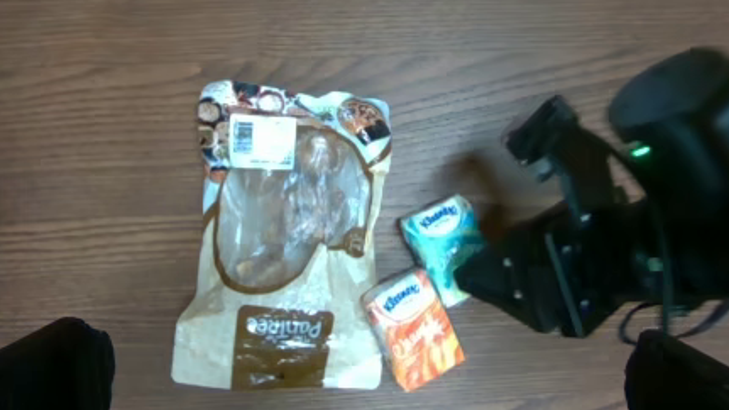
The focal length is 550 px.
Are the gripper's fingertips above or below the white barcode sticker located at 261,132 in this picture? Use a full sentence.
The gripper's fingertips appear below the white barcode sticker located at 261,132 in the picture.
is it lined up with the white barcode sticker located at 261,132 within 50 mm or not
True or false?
false
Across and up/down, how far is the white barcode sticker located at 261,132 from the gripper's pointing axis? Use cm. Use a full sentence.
To center the white barcode sticker located at 261,132 on the tool axis, the gripper moves 8.0 cm to the left and 9.2 cm down.
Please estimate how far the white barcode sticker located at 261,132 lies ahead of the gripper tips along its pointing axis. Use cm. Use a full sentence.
Depth-wise, along the approach, the white barcode sticker located at 261,132 lies in front of the fingers by 30.5 cm.
